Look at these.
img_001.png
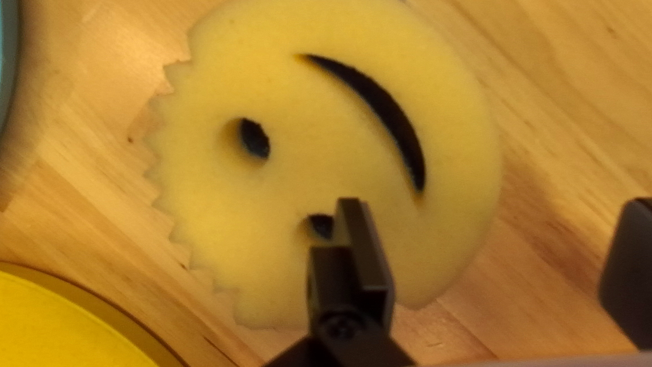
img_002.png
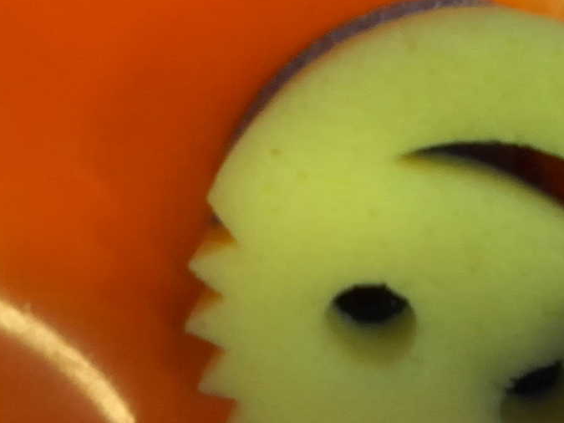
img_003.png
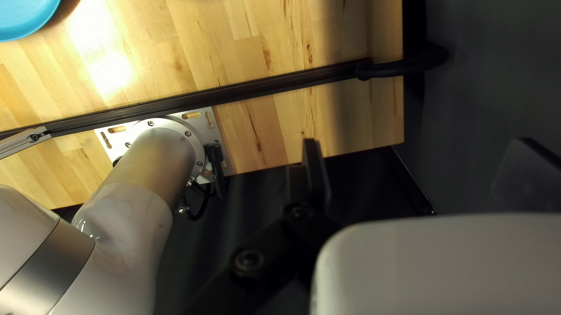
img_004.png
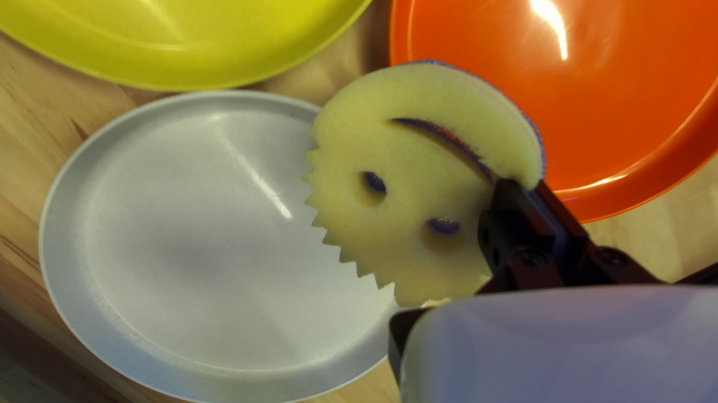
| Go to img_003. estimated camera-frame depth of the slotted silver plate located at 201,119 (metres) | 0.485 |
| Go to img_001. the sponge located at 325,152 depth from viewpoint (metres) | 0.170 |
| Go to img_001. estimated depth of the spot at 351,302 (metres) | 0.114 |
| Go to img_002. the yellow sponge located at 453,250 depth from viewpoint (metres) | 0.145 |
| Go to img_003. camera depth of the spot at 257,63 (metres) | 0.446 |
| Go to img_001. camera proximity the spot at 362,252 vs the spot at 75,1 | spot at 362,252 |
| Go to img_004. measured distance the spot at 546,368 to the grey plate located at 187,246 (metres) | 0.255 |
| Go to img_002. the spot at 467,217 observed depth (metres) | 0.143 |
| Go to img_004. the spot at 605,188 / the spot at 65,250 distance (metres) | 0.373 |
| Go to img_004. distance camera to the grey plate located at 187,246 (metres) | 0.273 |
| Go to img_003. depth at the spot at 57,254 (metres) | 0.243 |
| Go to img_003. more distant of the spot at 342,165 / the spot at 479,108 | spot at 342,165 |
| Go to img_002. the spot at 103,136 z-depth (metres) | 0.180 |
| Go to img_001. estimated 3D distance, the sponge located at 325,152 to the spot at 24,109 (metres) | 0.129 |
